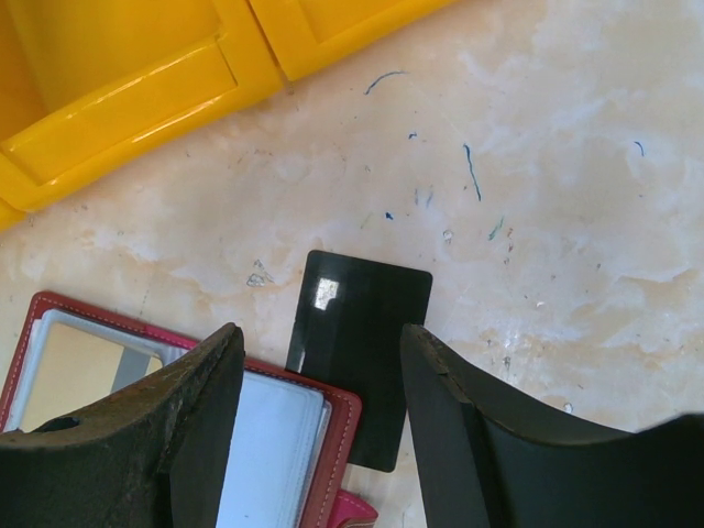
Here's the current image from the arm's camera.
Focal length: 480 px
Would you say pixel x=614, y=88 lies more than 40 centimetres from where the camera is? Write 1 for yes and 0 for no.

0

Kindly provide the distance between pixel x=53, y=254 and the card holder at x=283, y=440. Answer in centimeters.

The actual distance between pixel x=53, y=254 and the card holder at x=283, y=440 is close to 13.8 centimetres.

how far pixel x=378, y=394 from pixel x=100, y=299
Answer in centimeters.

The actual distance between pixel x=378, y=394 and pixel x=100, y=299 is close to 13.3 centimetres.

which one is more distant pixel x=100, y=299 or pixel x=316, y=67

Ranking pixel x=100, y=299 and pixel x=316, y=67 by depth, the farther comes out as pixel x=100, y=299.

Give me the depth of the card holder at x=283, y=440. Answer in centimeters.

Measured from the camera, the card holder at x=283, y=440 is 19.2 centimetres away.

Give me the depth of pixel x=312, y=395. Answer in centimeters.

Measured from the camera, pixel x=312, y=395 is 19.1 centimetres away.

Estimate the camera's range to pixel x=695, y=226. Answer in centimeters.

Along the camera's viewing axis, pixel x=695, y=226 is 19.0 centimetres out.

